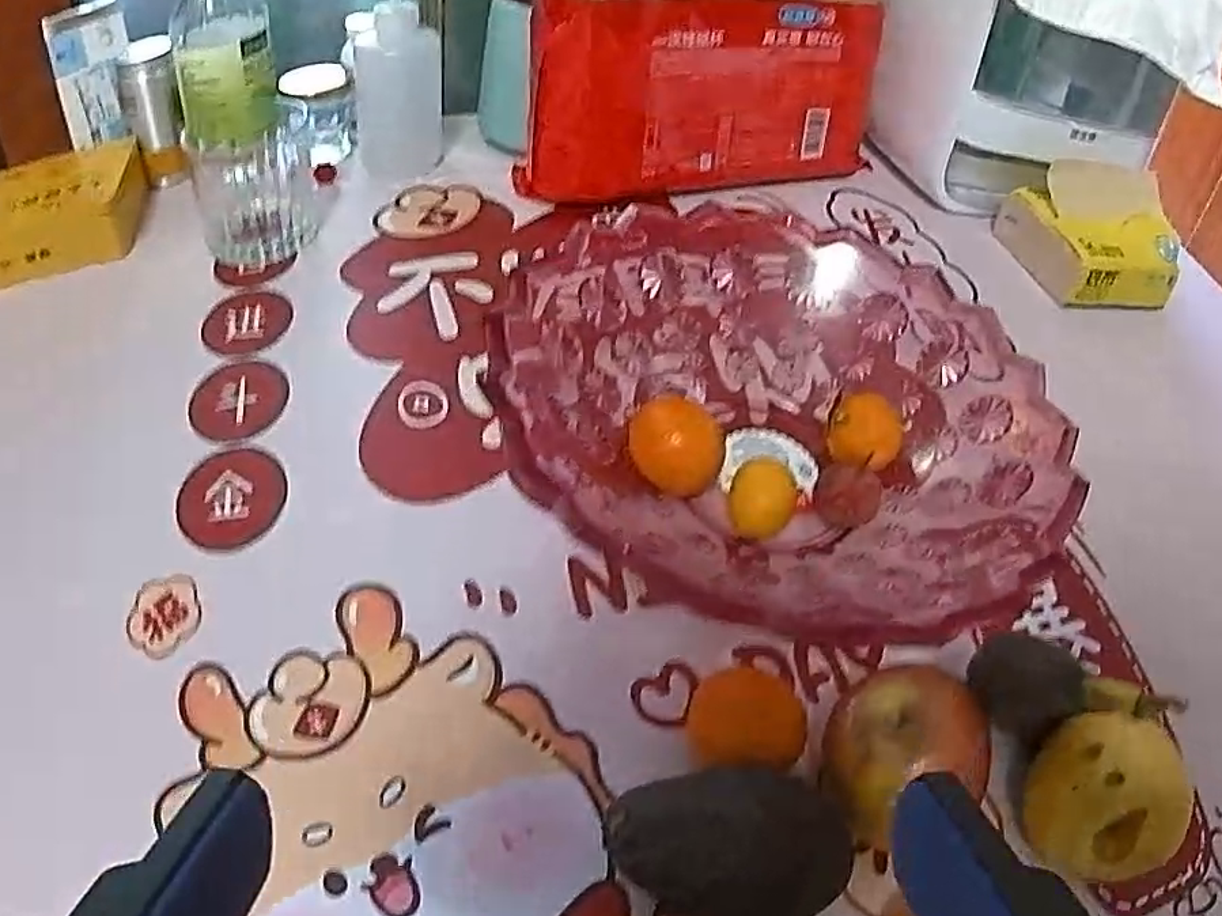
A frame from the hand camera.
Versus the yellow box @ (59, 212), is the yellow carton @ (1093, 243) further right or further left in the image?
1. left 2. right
2
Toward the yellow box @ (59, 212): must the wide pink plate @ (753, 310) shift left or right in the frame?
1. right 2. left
2
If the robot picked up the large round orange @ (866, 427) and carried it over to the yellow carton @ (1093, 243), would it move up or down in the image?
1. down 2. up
2
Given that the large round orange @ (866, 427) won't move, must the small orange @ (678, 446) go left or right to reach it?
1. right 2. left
1
